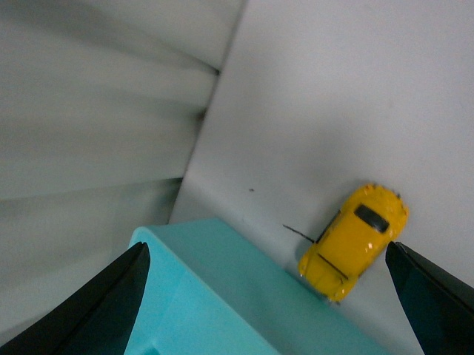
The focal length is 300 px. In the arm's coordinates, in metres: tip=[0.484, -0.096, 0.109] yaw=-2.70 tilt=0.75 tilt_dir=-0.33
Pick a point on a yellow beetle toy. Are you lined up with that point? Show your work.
Yellow beetle toy: pixel (354, 240)
Where the gripper would land if lowered vertically: (354, 206)
Gap right in the picture ≈ 0.003 m
Gap up in the picture ≈ -0.025 m
Picture right, in the arm's axes = (cos(yaw), sin(yaw)) = (cos(-2.70), sin(-2.70)) = (-0.904, -0.427)
Picture up, in the arm's axes = (-sin(yaw), cos(yaw)) = (0.427, -0.904)
Move = gap right * picture right + gap up * picture up = 0.003 * (-0.904, -0.427) + (-0.025) * (0.427, -0.904) = (-0.013, 0.021) m
Target = tip + move = (0.484, -0.096) + (-0.013, 0.021) = (0.471, -0.075) m
Distance to move = sqrt((-0.013)^2 + 0.021^2) = 0.025 m
Lined up (within 0.02 m)? 0.025 >= 0.02, so no
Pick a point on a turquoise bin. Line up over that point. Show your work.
Turquoise bin: pixel (222, 296)
Where the gripper would land if lowered vertically: (354, 206)
Gap right in the picture ≈ -0.072 m
Gap up in the picture ≈ -0.063 m
Picture right, in the arm's axes = (cos(yaw), sin(yaw)) = (cos(-2.70), sin(-2.70)) = (-0.904, -0.427)
Picture up, in the arm's axes = (-sin(yaw), cos(yaw)) = (0.427, -0.904)
Move = gap right * picture right + gap up * picture up = -0.072 * (-0.904, -0.427) + (-0.063) * (0.427, -0.904) = (0.038, 0.088) m
Target = tip + move = (0.484, -0.096) + (0.038, 0.088) = (0.522, -0.008) m
Distance to move = sqrt(0.038^2 + 0.088^2) = 0.096 m
Lined up before moving (within 0.02 m)? 0.096 >= 0.02, so no
